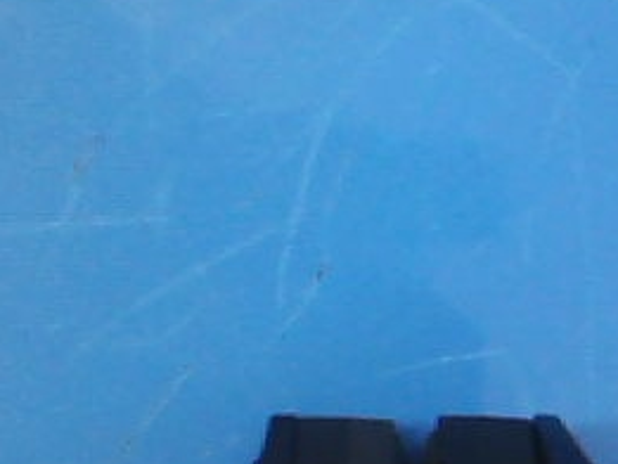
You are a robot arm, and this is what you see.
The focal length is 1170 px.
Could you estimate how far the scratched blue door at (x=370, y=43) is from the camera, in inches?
~4.8 in

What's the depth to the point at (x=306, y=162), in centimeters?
~12.3 cm

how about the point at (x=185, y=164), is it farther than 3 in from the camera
yes

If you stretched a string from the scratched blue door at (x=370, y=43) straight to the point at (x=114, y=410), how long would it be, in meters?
~0.047 m

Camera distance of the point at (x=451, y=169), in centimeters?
~12.4 cm

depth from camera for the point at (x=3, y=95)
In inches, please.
~4.8 in

